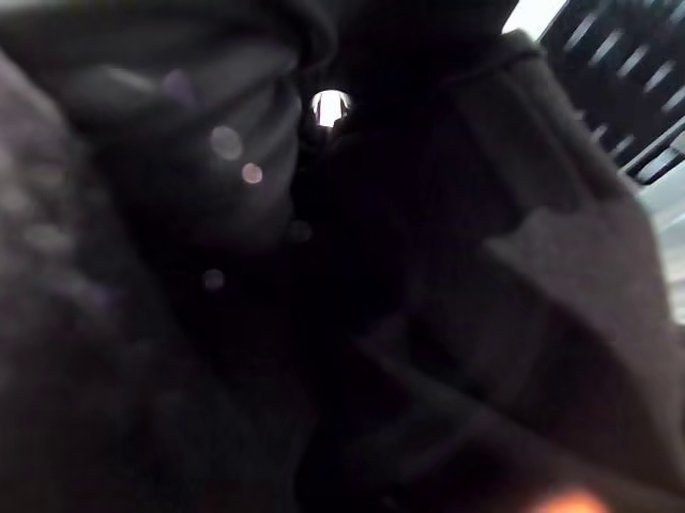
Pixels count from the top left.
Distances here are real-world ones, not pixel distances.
Input: Give an estimate of the distance between pixel (595, 236) and pixel (73, 415).
Output: about 14.1 cm
Input: Can you tell me which is farther away, pixel (73, 415) or pixel (626, 484)?
Output: pixel (73, 415)
Input: Depth estimate for pixel (515, 290), please.
Output: about 8.1 cm
